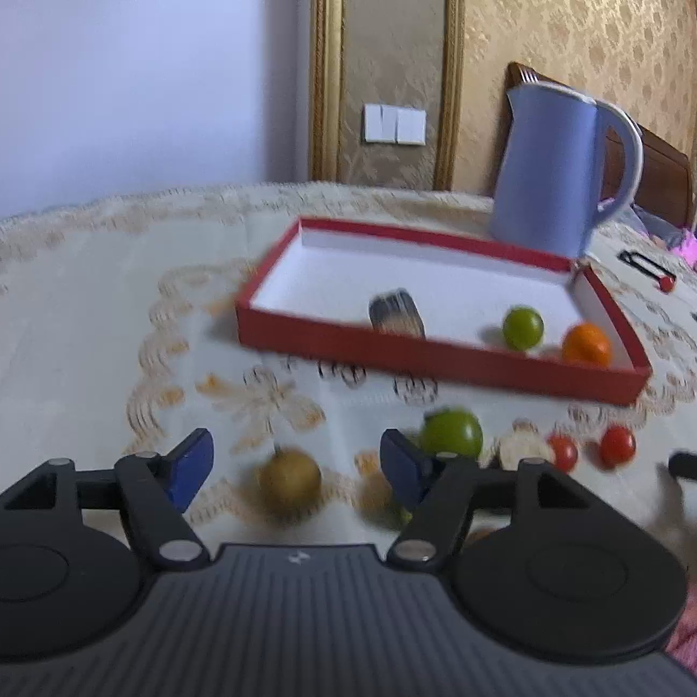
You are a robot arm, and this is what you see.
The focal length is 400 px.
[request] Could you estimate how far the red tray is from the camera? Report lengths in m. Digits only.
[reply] 0.237
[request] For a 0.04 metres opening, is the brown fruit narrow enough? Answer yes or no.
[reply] Yes.
